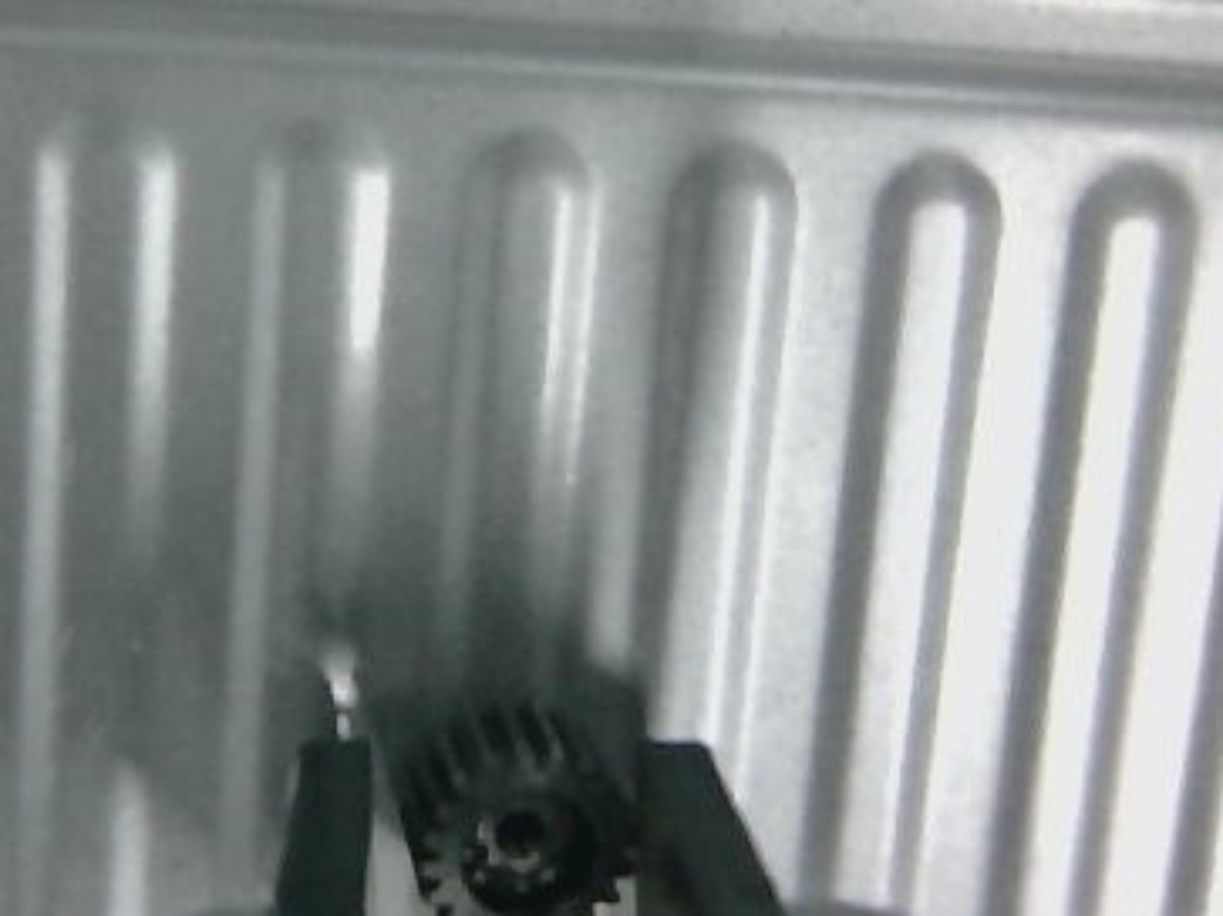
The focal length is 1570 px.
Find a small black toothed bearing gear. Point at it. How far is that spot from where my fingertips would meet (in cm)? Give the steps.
Where the fingertips would meet: pixel (499, 840), depth ≈ 16.0 cm
Small black toothed bearing gear: pixel (517, 823), depth ≈ 14.8 cm
Ahead = object depth − fingertip depth = 14.8 − 16.0 = -1.2 cm
Right of the fingertips ≈ 0.1 cm
Down from the fingertips ≈ -0.6 cm
Total distance = √(ahead² + right² + down²) = √((-1.2)² + 0.1² + (-0.6)²) = 1.3 cm
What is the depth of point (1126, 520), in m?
0.16
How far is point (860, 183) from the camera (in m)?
0.15
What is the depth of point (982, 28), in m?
0.15
